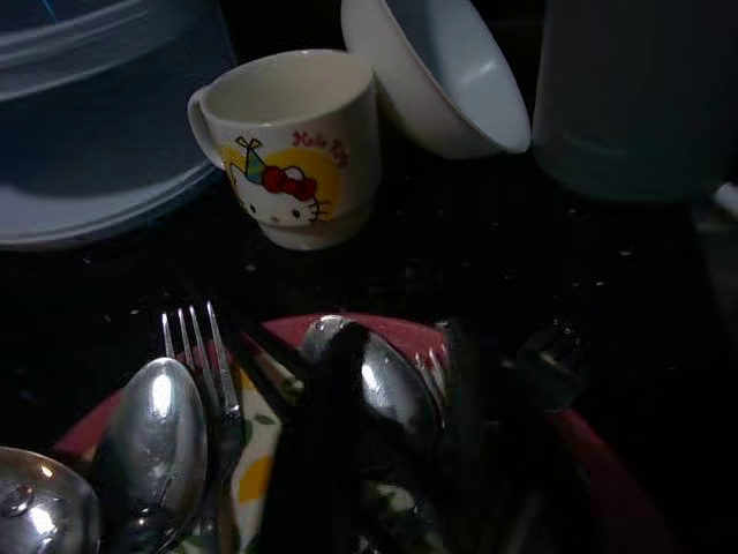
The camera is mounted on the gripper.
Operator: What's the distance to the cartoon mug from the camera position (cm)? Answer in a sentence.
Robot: The camera sees the cartoon mug at a depth of 21.1 cm.
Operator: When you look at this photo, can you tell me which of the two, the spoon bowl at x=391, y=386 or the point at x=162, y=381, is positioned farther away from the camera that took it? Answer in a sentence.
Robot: Of the spoon bowl at x=391, y=386 and the point at x=162, y=381, the one farther from the camera is the point at x=162, y=381.
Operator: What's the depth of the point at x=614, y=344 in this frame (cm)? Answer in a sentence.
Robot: The camera is separated from the point at x=614, y=344 by 21.3 cm.
